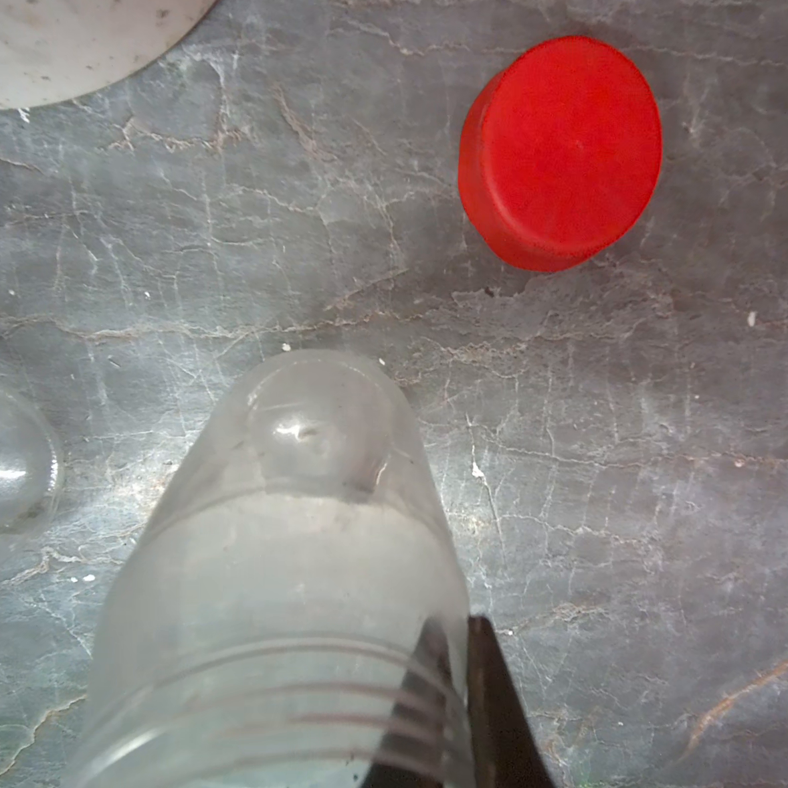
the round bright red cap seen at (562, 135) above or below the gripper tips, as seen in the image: Above.
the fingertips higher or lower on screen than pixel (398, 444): Lower.
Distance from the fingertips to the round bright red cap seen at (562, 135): 14.5cm.
